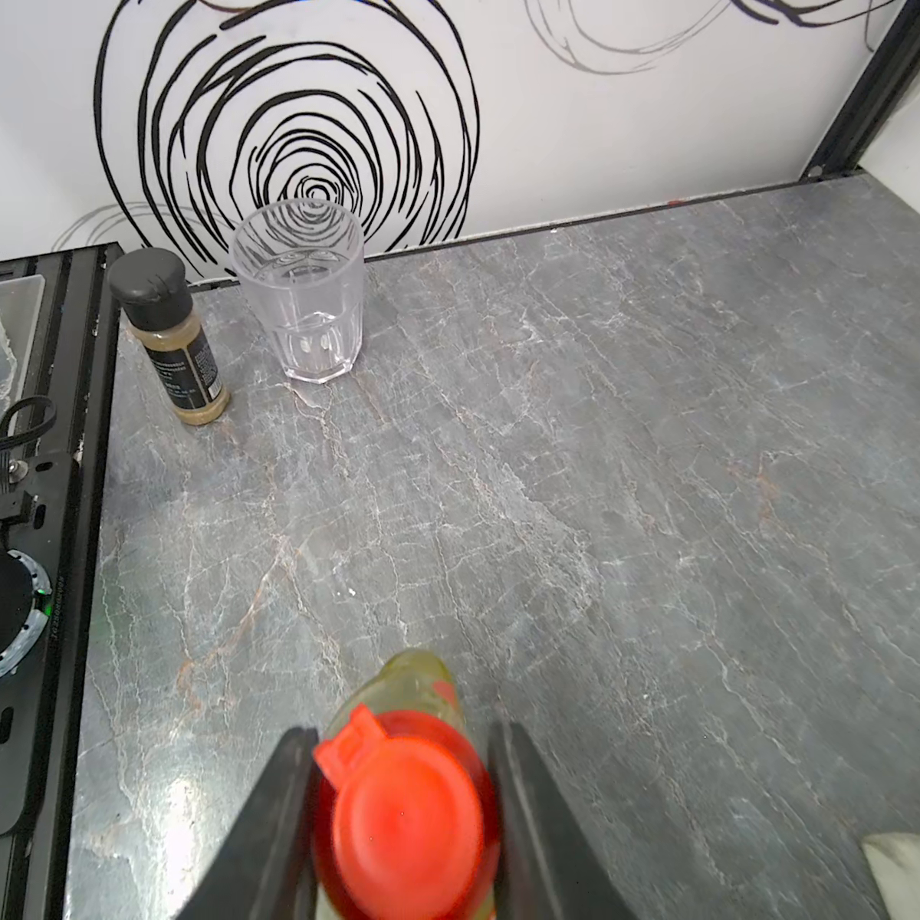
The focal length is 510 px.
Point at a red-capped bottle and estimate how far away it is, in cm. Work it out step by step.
Position in the image: (408, 832)
Edges: (320, 784), (491, 784)
Apparent size = 491 − 320 = 171 px
True size ≈ 2.6 cm
Distance = focal length × true size ÷ apparent size = 510 × 2.6 ÷ 171 = 7.8 cm
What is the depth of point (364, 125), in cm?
43.2
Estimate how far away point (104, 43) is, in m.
0.355
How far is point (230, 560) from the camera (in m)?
0.309
